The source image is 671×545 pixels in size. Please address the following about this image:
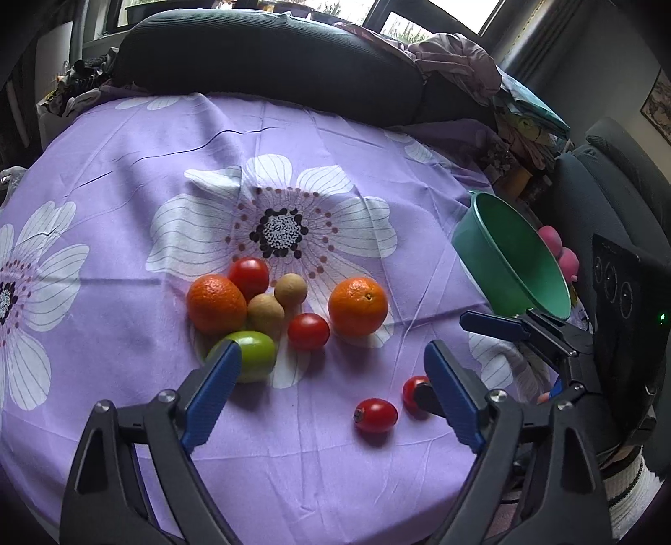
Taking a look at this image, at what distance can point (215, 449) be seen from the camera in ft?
0.344

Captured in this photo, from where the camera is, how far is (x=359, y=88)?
0.467 meters

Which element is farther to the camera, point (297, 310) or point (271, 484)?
point (297, 310)

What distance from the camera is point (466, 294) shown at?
23.0 centimetres

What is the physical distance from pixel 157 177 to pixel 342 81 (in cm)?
45.6

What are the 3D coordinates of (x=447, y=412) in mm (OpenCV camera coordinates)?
(43, 53, 82)

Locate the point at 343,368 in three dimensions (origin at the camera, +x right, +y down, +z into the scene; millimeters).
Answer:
(5, 70, 184)

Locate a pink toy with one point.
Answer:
(560, 252)

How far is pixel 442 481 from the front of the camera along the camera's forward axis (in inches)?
4.87

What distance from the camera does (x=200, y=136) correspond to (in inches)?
10.91

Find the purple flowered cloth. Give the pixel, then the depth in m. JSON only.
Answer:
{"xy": [126, 176], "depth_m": 0.194}

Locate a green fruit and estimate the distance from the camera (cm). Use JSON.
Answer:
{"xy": [250, 355], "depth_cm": 13.9}

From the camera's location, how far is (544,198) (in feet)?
2.027

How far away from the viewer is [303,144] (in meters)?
0.331

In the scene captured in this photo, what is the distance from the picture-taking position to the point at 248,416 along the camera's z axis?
0.441 feet

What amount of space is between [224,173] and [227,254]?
0.101 metres

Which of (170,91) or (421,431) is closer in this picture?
(421,431)

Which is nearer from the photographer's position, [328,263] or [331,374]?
[331,374]

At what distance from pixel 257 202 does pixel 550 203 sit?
34.87 inches

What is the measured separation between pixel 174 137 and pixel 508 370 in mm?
479
